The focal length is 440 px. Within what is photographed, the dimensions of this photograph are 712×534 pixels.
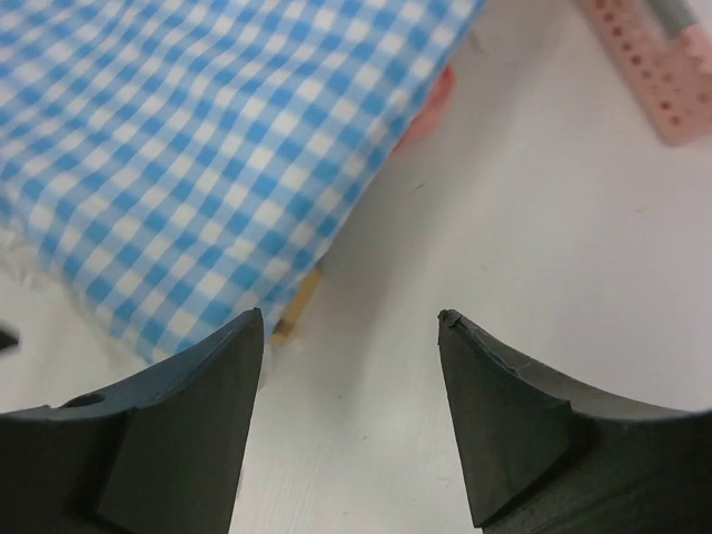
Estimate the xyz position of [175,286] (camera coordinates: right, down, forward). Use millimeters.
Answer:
(-80, 8, 192)

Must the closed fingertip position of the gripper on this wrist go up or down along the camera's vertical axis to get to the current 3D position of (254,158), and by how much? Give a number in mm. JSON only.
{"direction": "up", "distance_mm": 67}

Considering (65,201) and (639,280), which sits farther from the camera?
(639,280)

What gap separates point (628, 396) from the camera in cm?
32.0

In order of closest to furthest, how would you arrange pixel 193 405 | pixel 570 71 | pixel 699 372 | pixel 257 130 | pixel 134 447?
pixel 134 447 → pixel 193 405 → pixel 257 130 → pixel 699 372 → pixel 570 71

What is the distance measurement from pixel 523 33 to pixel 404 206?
191 millimetres

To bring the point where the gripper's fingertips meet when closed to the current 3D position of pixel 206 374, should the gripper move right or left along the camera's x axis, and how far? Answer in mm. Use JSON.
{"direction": "left", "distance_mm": 30}

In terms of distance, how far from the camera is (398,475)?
316mm

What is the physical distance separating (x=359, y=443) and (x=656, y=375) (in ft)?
0.748

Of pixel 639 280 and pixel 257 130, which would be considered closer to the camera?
pixel 257 130

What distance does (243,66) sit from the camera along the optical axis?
0.726 feet

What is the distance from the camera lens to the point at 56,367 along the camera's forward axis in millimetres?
341

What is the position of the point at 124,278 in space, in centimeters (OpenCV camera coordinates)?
(-10.8, 0.5, 20.1)

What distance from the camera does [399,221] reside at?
35.2cm

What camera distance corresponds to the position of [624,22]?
1.108ft

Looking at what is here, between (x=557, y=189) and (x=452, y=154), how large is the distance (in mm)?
90

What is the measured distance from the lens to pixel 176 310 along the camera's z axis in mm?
188

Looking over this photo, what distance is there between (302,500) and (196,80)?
285 mm

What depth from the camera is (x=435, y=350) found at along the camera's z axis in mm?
332

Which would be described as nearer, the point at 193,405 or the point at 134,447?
the point at 134,447

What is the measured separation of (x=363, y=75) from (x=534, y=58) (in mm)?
244

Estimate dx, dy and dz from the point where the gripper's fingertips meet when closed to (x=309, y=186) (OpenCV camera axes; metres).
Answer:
(-0.019, -0.054, 0.046)

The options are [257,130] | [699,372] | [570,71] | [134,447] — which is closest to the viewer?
[134,447]

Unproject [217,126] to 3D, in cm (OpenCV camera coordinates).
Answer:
(-6.8, -7.0, 21.2)

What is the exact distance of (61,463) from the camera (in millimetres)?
51

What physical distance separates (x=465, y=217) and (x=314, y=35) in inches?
7.43

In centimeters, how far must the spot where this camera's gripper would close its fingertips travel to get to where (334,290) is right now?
19.5
